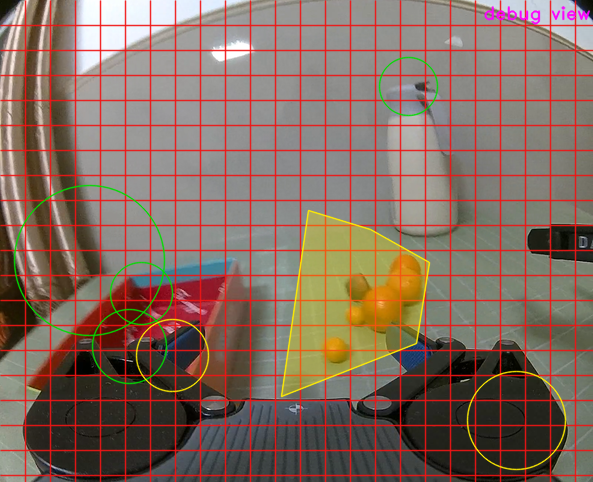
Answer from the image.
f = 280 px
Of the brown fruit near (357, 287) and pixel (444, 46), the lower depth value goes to the brown fruit near (357, 287).
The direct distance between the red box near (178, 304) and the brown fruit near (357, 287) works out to 0.24 meters.
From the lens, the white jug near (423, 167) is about 0.40 meters away.
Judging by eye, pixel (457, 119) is 0.48 meters from the camera.
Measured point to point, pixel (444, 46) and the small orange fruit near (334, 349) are 0.66 meters apart.
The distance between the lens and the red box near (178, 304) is 0.36 meters.
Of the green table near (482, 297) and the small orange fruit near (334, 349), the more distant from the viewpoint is the green table.
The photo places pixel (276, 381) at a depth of 0.21 meters.
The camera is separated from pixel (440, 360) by 0.08 meters.
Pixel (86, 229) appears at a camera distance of 0.60 meters.
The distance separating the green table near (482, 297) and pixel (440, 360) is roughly 0.24 meters.
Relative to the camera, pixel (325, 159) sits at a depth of 0.53 meters.
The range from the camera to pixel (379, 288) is 0.24 meters.
